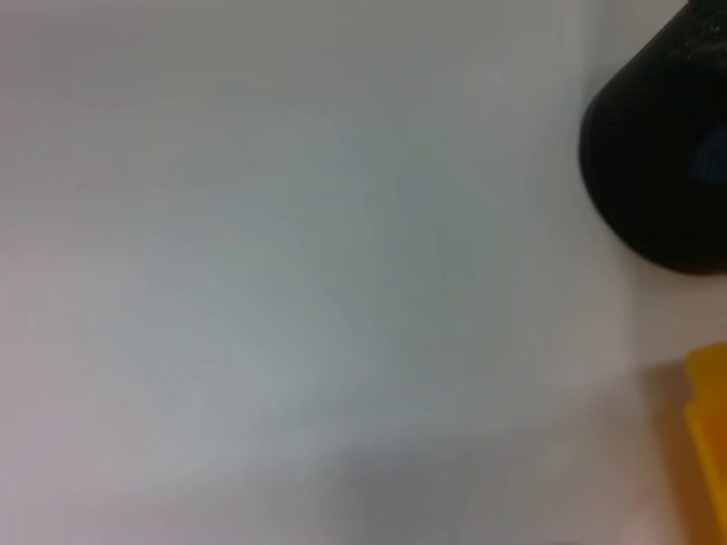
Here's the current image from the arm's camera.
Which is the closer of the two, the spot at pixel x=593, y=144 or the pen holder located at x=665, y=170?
pen holder located at x=665, y=170
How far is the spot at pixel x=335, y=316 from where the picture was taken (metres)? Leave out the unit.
0.208
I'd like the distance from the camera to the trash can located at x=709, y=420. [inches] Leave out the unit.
7.3
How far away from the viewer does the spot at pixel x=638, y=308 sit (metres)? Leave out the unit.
0.230
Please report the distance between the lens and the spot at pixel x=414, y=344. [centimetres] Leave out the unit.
21.1
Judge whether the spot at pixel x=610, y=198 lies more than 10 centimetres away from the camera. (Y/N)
Y
